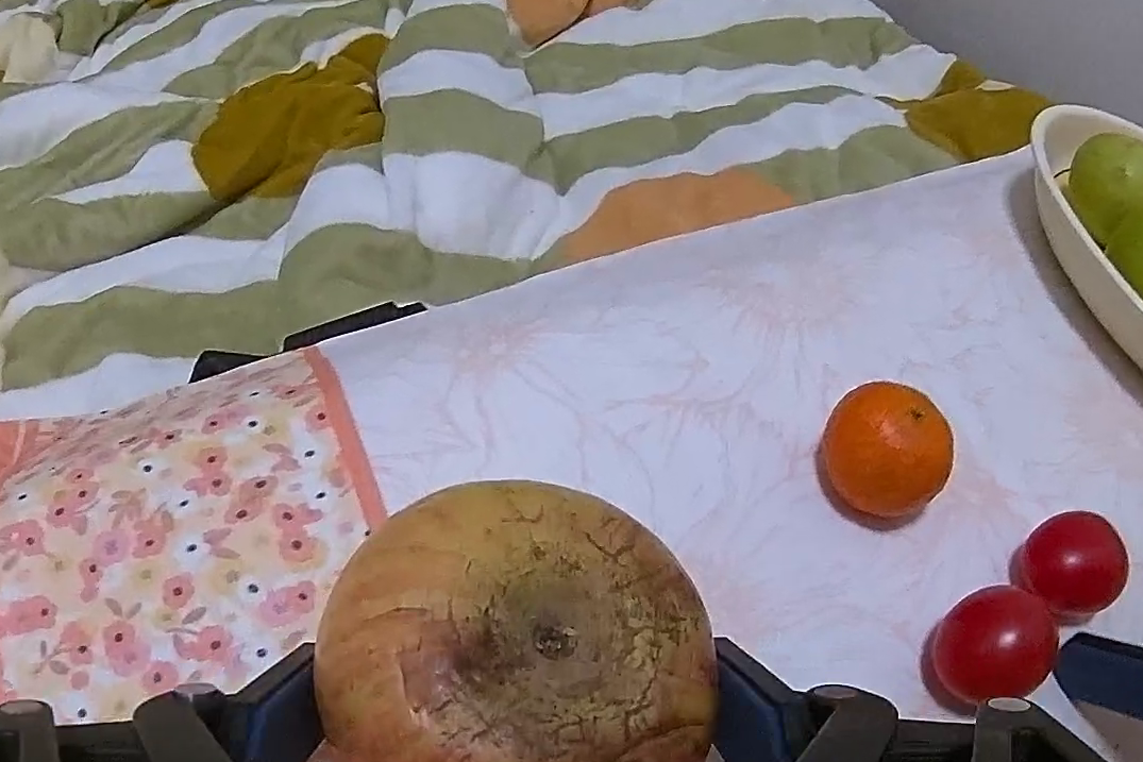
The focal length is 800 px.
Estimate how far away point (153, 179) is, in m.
0.517
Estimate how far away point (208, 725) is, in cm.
10.2
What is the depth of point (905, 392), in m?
0.190
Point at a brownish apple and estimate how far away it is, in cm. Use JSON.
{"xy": [516, 649], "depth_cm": 11.5}
